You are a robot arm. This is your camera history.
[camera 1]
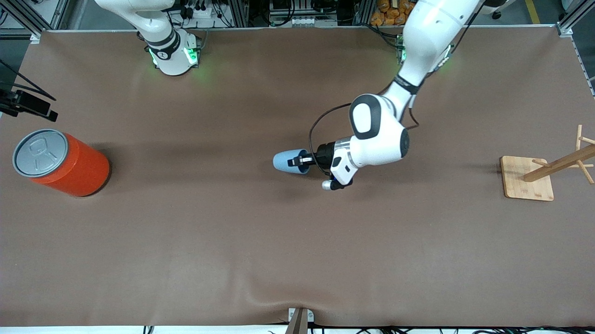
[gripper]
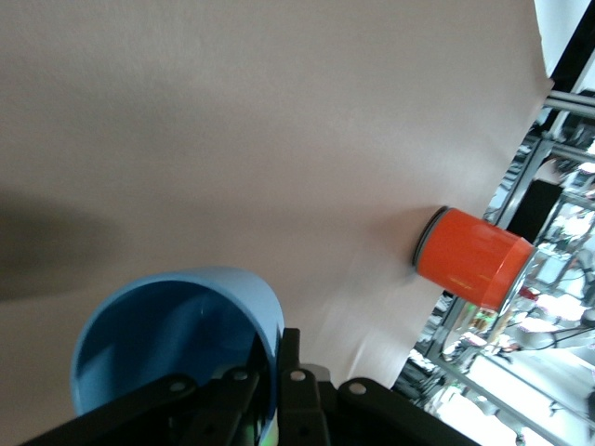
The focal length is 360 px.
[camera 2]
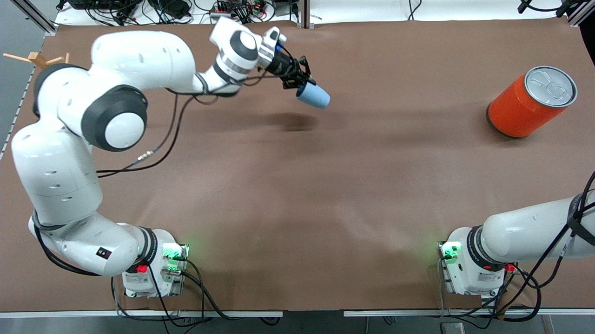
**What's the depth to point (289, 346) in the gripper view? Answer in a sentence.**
I'd estimate 0.143 m.

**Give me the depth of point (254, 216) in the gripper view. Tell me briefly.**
Close to 0.383 m.

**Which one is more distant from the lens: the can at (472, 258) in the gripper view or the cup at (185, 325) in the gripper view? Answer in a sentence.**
I think the can.

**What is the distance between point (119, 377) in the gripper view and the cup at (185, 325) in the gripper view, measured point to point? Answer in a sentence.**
My estimate is 0.051 m.

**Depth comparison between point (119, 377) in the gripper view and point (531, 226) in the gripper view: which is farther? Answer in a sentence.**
Point (531, 226) in the gripper view, it's more distant.

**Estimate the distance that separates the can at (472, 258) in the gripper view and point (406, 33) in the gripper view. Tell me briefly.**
Around 0.497 m.

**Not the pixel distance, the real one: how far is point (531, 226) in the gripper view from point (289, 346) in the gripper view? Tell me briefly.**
About 1.993 m apart.

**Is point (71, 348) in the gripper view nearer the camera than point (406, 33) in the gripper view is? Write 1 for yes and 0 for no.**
1

